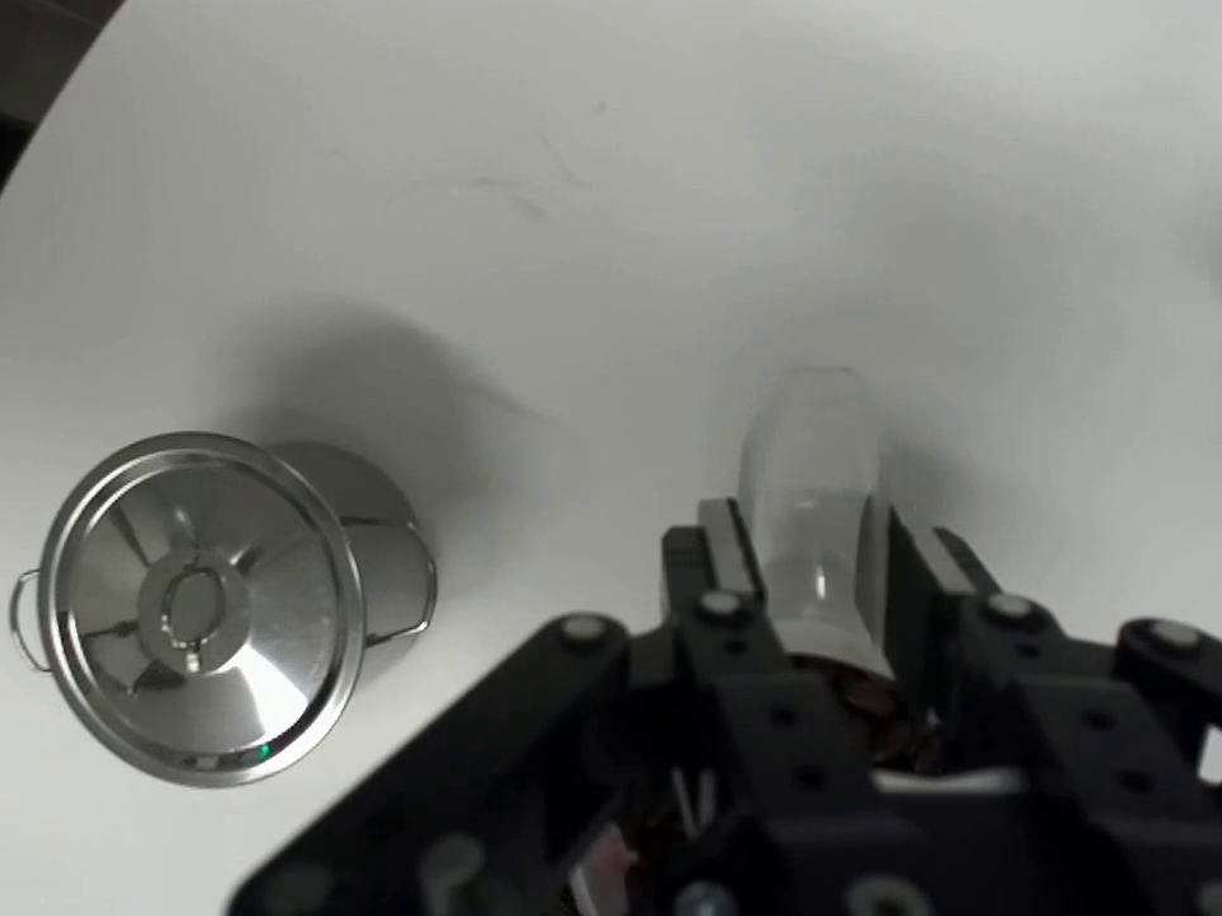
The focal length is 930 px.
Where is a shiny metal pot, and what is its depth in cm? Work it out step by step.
Pixel: (226, 557)
Opposite edges: (95, 468), (344, 703)
Span in the image = sqrt((344 - 95)^2 + (703 - 468)^2) = 342 px
Actual span ≈ 9.3 cm
Distance = focal length * actual span / span in the image = 930 * 9.3 / 342 = 25.3 cm
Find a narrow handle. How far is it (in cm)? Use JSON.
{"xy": [351, 522], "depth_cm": 27.8}
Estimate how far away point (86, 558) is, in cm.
25.9
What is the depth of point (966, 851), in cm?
8.8
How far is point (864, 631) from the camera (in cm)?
15.5
